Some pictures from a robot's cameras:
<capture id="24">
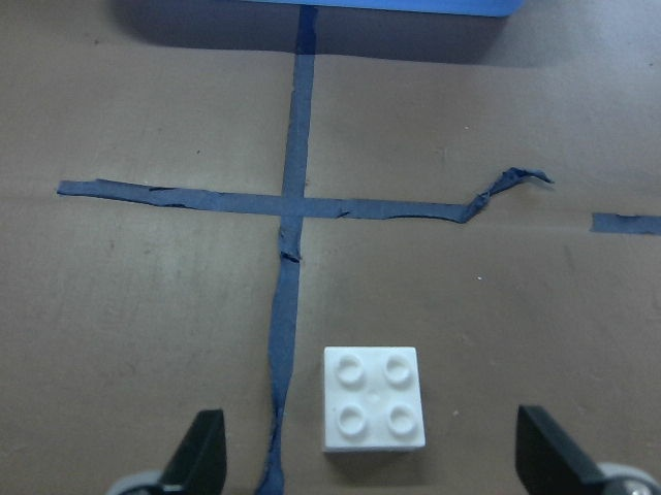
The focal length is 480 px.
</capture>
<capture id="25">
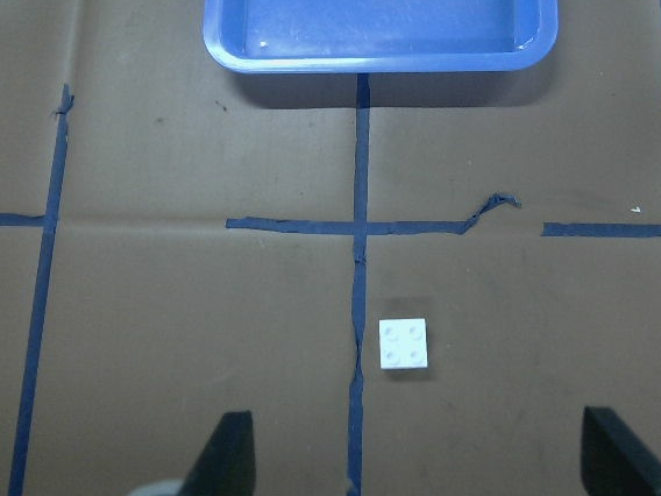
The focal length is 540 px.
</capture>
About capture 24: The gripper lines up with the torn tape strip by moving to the right.
